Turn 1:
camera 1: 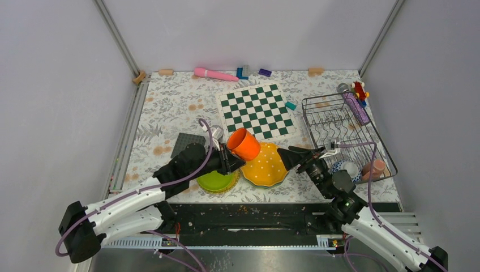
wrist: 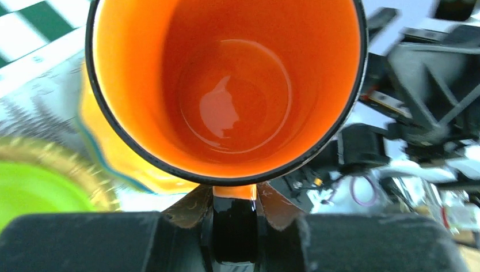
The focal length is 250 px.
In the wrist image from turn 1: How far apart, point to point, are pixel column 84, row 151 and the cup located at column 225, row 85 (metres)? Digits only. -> 0.189
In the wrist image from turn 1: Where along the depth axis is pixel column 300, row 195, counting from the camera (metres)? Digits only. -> 0.462
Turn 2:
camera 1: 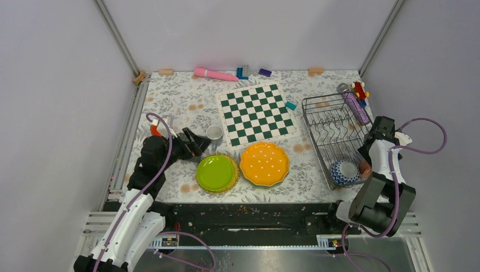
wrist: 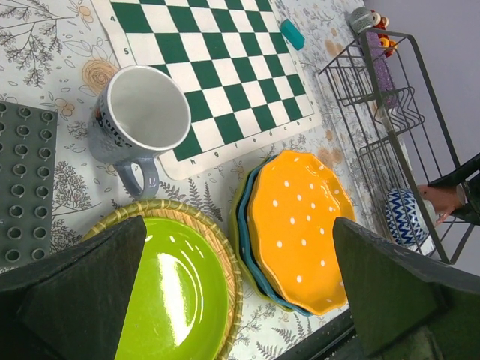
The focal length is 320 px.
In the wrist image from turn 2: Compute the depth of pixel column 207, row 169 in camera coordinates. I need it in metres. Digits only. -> 0.375
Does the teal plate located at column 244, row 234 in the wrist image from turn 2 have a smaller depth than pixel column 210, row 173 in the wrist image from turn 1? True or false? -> false
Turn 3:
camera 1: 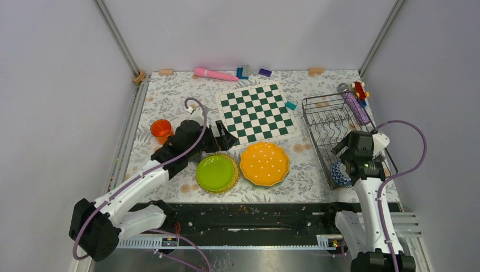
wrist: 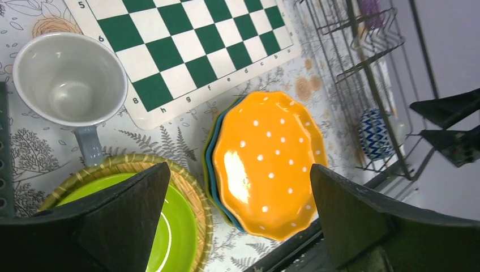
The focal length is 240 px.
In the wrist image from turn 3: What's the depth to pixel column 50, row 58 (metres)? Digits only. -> 0.185
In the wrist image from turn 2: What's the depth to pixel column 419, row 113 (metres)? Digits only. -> 0.792
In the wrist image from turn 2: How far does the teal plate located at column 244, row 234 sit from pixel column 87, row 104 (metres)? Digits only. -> 0.199
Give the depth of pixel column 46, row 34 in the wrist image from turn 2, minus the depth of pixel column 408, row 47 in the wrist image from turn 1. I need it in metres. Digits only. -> 0.129
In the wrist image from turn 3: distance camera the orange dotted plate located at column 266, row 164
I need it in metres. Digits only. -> 0.326
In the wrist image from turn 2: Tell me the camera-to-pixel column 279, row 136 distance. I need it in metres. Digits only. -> 0.478
